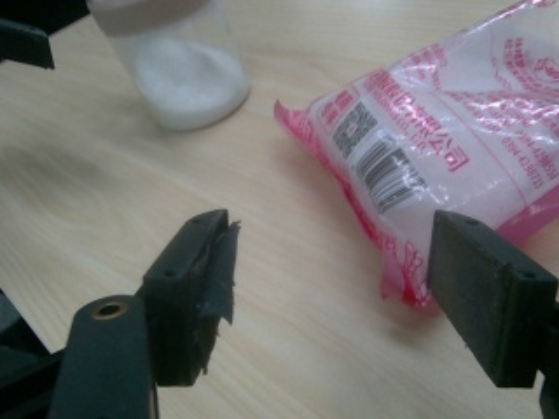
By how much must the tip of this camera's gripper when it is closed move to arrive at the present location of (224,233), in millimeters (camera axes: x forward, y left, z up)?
(-12, 28, 3)

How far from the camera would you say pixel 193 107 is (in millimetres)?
268

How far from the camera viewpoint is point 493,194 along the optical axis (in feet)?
0.42

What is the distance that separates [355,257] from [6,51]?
252mm

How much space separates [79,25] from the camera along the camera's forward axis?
1.782 feet

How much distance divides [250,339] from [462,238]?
10.8cm

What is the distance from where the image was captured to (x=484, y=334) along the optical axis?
70mm

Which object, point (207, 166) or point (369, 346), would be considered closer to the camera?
point (369, 346)

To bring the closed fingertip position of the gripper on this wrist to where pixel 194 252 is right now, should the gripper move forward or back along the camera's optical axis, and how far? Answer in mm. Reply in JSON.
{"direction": "back", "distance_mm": 31}

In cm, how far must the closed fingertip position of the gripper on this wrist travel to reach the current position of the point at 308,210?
9.0

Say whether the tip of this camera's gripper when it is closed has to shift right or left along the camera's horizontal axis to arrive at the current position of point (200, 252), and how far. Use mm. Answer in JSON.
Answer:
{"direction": "left", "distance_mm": 30}

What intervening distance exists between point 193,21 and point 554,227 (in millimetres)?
226

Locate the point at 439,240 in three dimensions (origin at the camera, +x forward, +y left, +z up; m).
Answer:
(0.092, -0.039, -0.008)

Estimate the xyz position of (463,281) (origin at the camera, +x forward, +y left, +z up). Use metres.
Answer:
(0.079, -0.039, -0.015)

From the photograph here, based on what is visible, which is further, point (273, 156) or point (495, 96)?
point (273, 156)

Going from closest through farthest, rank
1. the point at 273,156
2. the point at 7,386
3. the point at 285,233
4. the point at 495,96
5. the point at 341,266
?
the point at 7,386
the point at 495,96
the point at 341,266
the point at 285,233
the point at 273,156

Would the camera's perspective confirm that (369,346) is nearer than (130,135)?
Yes

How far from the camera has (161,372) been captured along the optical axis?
0.07 m

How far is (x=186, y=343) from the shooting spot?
0.236 feet

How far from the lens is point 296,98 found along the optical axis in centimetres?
27.9

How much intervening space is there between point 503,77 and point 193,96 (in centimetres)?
18.8

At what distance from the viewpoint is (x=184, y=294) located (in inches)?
2.79

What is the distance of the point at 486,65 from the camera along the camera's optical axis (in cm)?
16.9

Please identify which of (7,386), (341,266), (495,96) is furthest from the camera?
(341,266)

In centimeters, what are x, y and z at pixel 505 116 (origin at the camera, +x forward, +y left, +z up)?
(13.7, -8.4, 3.5)

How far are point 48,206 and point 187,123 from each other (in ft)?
0.37

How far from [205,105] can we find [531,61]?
0.644 feet
